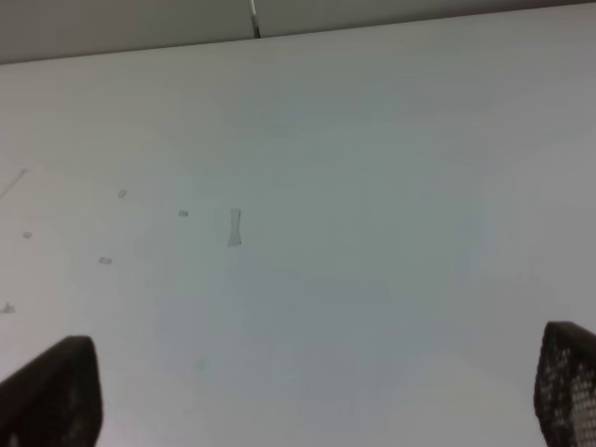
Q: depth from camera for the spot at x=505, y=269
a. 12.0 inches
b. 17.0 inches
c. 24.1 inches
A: b. 17.0 inches
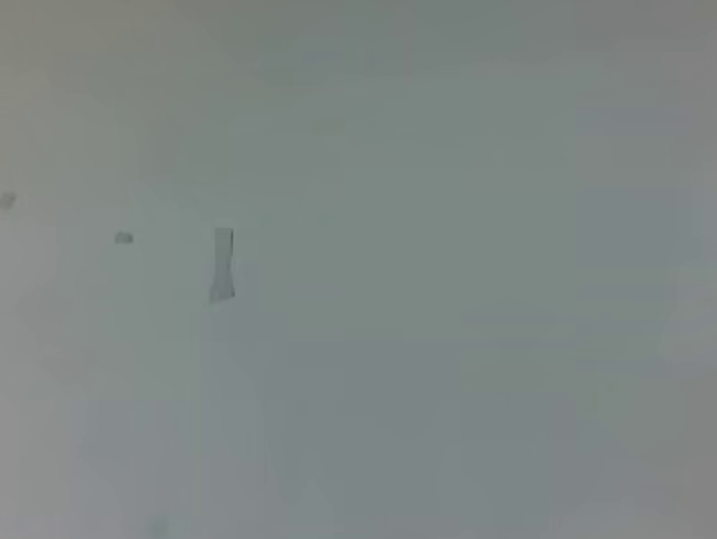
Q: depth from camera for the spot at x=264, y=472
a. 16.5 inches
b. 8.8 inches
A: a. 16.5 inches
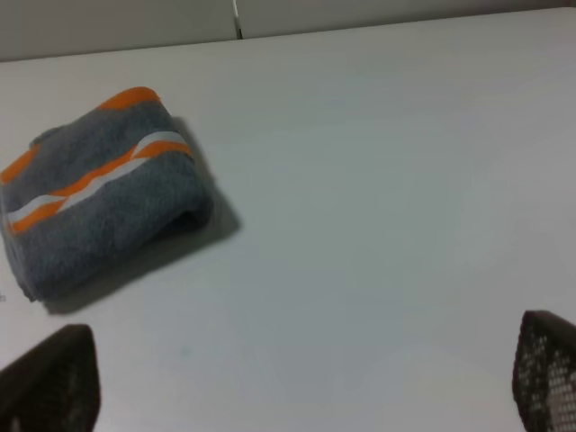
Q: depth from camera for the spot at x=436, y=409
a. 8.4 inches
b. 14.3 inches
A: b. 14.3 inches
